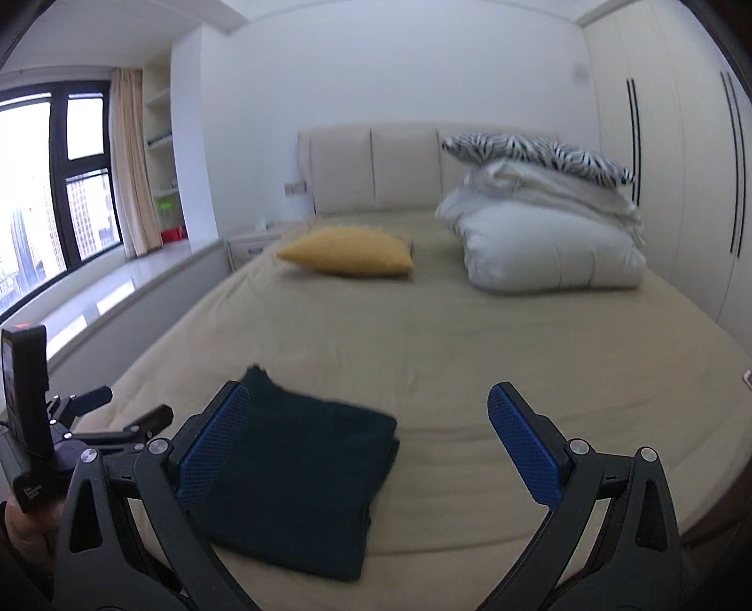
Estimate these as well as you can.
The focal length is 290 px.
The yellow pillow near <346, 251> is fixed in place; which horizontal direction should the zebra-print cushion near <471, 149> be shifted to reach it?

left

To drag the zebra-print cushion near <471, 149> across to the yellow pillow near <346, 251>, does it go up or down in the image?

down

Please state how far the padded headboard near <379, 166> has to travel left/right, up/down and forward/back, in directions relative to the camera, to get to the yellow pillow near <346, 251>. Give it in centimetres.

left 14.9, down 74.4 and back 87.6

Which is it for the padded headboard near <379, 166> to reach the zebra-print cushion near <471, 149>: farther from the camera, or closer to it?

closer

